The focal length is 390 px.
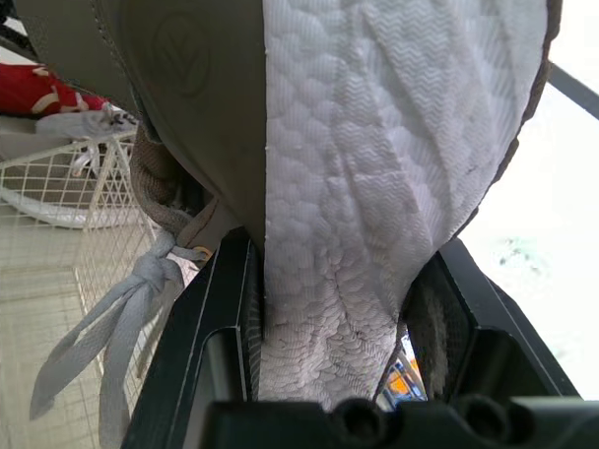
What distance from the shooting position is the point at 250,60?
6.1 centimetres

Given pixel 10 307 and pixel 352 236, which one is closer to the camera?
pixel 352 236

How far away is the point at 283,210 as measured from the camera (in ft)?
0.216

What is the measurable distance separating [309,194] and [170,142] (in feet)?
0.116

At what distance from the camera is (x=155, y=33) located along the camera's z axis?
0.221 ft

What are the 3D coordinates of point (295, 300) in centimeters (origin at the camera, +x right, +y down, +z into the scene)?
(-0.1, 1.6, 7.9)

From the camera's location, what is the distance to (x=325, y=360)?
0.325ft

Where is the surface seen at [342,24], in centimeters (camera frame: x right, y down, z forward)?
(0.6, -2.9, 5.5)

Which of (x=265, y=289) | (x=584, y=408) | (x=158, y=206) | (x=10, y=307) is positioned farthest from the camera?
(x=10, y=307)

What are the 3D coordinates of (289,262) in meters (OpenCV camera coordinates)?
(-0.002, 0.007, 0.072)

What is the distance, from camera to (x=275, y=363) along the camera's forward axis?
94 millimetres

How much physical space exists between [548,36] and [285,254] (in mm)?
57

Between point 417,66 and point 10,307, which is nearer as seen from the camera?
point 417,66

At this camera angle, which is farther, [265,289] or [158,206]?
[158,206]

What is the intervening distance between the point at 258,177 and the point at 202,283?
0.022 m

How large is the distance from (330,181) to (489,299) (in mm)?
33

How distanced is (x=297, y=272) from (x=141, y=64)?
49 mm

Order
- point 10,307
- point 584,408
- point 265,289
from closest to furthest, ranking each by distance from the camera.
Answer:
point 584,408
point 265,289
point 10,307

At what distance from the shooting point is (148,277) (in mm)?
112

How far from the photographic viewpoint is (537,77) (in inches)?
2.51

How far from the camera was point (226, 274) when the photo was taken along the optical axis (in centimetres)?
7.1

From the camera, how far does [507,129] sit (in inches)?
2.54

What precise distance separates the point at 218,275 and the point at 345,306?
0.092 feet
